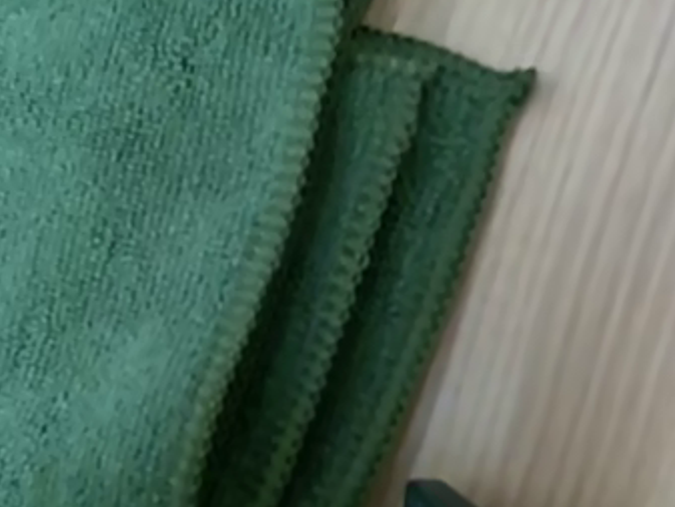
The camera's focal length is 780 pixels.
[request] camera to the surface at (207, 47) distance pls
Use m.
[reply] Estimated at 0.136 m.
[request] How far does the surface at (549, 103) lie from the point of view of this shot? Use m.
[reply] 0.128 m from the camera.
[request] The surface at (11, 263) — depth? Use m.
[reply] 0.145 m or so.
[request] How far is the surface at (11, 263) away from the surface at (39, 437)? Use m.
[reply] About 0.035 m apart.
